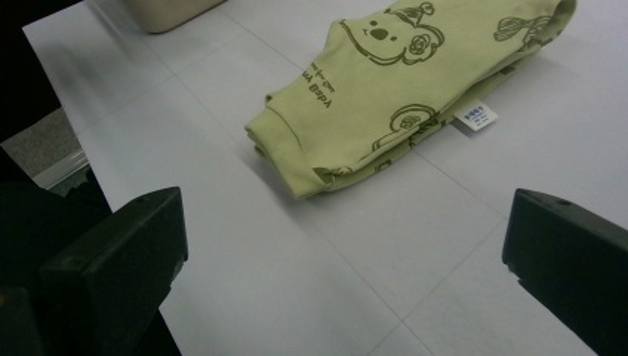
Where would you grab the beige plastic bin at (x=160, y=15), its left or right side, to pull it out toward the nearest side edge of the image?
left
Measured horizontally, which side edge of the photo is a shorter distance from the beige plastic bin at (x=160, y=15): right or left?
left
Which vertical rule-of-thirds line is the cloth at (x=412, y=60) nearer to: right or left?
right
